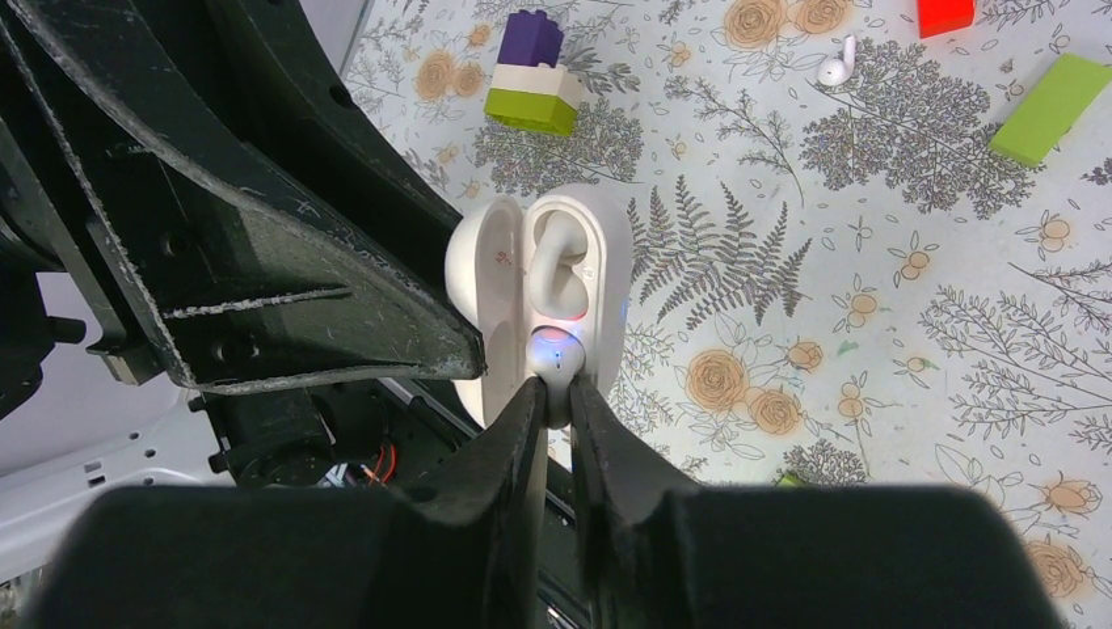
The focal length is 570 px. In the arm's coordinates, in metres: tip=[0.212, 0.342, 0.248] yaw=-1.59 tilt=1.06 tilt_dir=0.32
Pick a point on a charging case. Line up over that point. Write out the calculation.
Charging case: at (536, 283)
Going straight down, the gripper lands at: (558, 390)
Error right in the image ≈ 0.004 m
Error up in the image ≈ 0.026 m
Image right, in the arm's axes = (cos(yaw), sin(yaw)) = (cos(-1.59), sin(-1.59)) = (-0.019, -1.000)
Image up, in the arm's axes = (-sin(yaw), cos(yaw)) = (1.000, -0.019)
Move = error right * image right + error up * image up = 0.004 * (-0.019, -1.000) + 0.026 * (1.000, -0.019) = (0.026, -0.004) m
Goal = tip + move = (0.212, 0.342) + (0.026, -0.004) = (0.238, 0.338) m
Distance to move = sqrt(0.026^2 + (-0.004)^2) = 0.026 m
Already lined up (within 0.02 m)? 0.026 >= 0.02, so no
